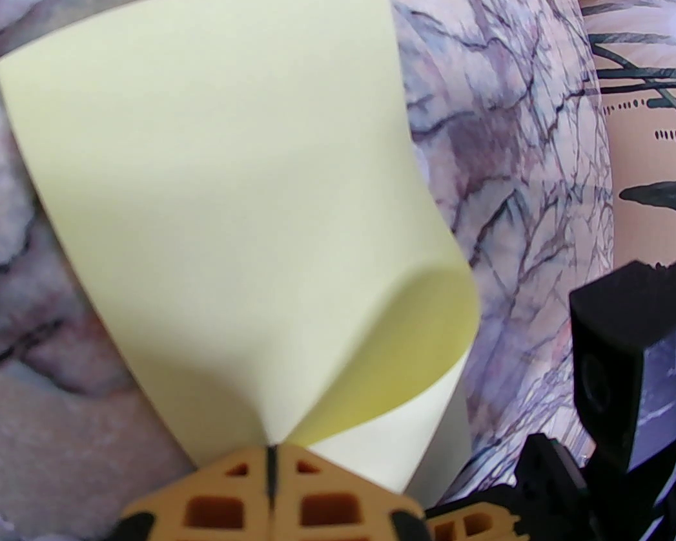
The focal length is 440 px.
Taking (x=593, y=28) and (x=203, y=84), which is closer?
(x=203, y=84)

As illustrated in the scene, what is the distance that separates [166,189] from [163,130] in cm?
1.1

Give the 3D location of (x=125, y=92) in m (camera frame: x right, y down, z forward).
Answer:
(-0.036, -0.031, 0.064)

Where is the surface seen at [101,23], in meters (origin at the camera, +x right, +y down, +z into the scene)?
(-0.041, -0.044, 0.059)

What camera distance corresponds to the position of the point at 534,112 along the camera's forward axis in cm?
21.4

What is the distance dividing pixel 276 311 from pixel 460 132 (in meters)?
0.100

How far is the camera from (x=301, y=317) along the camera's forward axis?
97 millimetres

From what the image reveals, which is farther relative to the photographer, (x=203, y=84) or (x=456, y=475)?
(x=456, y=475)

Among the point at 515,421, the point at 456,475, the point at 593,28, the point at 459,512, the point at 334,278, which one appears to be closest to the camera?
the point at 334,278

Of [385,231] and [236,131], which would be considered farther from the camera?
[385,231]

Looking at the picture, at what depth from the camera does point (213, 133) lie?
0.255 ft

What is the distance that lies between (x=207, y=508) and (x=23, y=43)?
0.090 metres

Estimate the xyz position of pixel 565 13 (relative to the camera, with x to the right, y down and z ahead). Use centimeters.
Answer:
(25.2, -25.5, 33.3)

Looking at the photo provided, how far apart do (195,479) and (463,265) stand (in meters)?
0.114

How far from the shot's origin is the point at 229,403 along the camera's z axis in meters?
0.086

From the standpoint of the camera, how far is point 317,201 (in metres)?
0.098

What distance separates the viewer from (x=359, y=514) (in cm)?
6.5

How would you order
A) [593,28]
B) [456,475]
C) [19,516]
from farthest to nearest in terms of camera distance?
[593,28] > [456,475] > [19,516]

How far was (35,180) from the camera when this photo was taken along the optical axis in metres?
0.056

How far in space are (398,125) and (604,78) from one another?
0.590 meters

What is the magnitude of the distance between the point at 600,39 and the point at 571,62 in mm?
289

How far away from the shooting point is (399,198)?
12.1cm

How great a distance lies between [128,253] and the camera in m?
0.069
